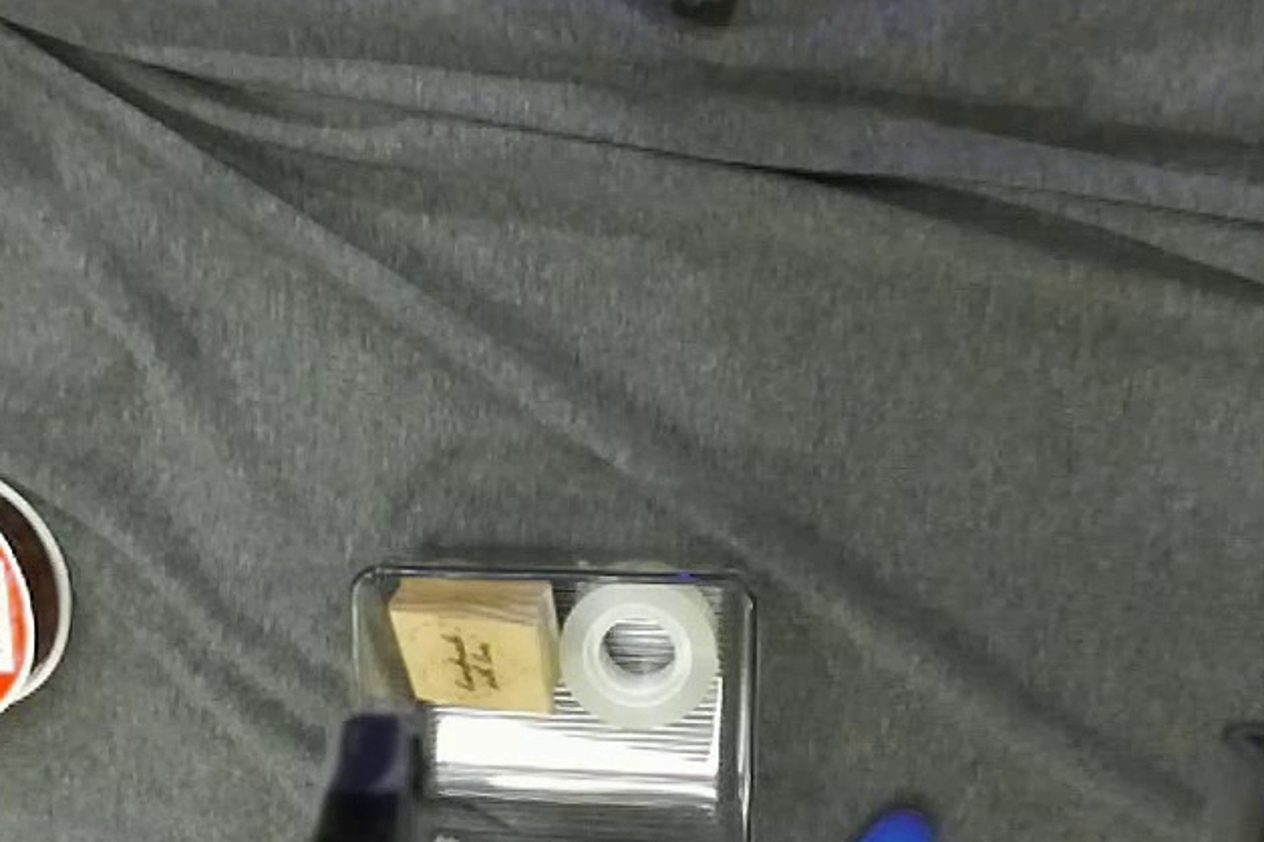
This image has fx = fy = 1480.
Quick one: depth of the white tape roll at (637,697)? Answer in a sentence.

The range from the camera to the white tape roll at (637,697) is 51.1 cm.

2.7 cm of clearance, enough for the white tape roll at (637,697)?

No.

